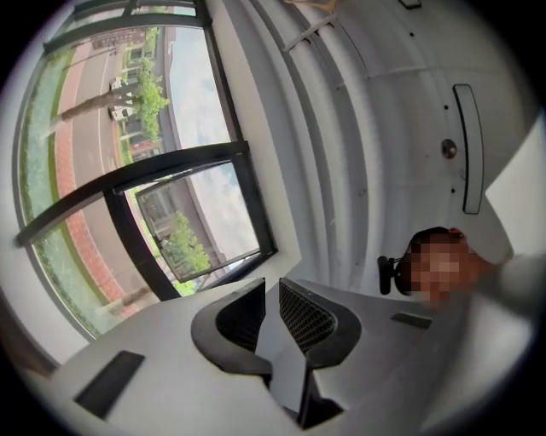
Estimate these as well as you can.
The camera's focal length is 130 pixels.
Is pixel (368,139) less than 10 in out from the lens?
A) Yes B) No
B)
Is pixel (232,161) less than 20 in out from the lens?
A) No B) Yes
A)
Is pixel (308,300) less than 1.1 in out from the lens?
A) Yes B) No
B)
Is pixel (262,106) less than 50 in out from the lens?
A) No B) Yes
B)
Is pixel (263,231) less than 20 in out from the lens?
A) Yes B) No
B)
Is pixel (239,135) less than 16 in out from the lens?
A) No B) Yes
A)
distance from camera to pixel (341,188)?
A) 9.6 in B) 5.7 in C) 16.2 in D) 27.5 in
D)
